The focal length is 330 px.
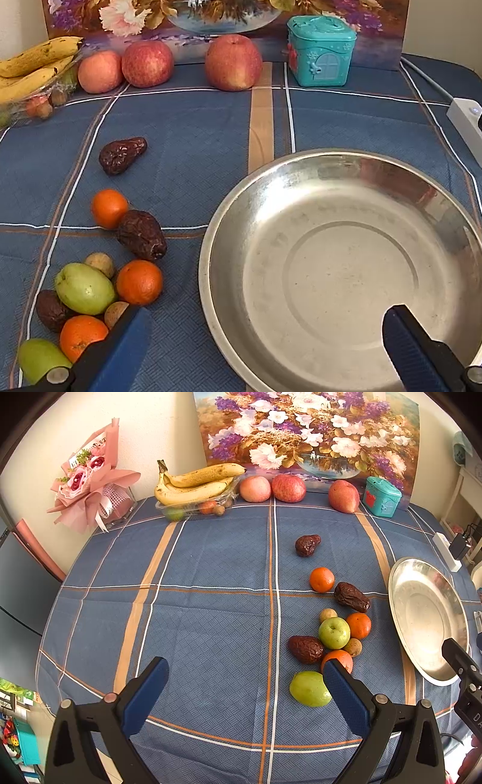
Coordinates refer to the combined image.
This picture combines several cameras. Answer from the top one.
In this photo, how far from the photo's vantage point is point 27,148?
0.382 metres

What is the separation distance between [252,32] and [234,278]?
0.376m

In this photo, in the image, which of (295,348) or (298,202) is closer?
(295,348)

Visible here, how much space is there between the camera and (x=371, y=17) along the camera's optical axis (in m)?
0.410

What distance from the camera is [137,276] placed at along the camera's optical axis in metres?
0.225

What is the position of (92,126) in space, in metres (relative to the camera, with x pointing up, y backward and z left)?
(0.094, -0.391, 0.197)

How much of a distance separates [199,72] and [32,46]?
0.399 m

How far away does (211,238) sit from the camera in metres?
0.238

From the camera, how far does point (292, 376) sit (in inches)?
7.60

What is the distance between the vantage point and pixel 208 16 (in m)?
0.436

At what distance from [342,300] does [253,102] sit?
0.263 metres

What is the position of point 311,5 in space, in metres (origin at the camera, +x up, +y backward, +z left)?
(0.285, -0.413, -0.098)

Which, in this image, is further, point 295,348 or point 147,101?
point 147,101

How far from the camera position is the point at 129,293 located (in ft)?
0.727

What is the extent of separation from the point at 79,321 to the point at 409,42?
64.0 centimetres

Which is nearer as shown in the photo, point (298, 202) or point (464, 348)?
point (464, 348)

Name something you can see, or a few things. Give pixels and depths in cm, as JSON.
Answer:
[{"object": "teal box", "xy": [321, 51], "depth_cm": 37.8}, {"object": "empty steel plate", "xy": [344, 281], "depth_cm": 24.3}, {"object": "green apple", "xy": [84, 286], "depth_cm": 20.5}, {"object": "power strip", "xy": [476, 135], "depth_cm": 32.4}, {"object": "orange", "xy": [139, 281], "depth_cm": 22.3}]

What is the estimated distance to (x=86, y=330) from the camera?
19.8 cm
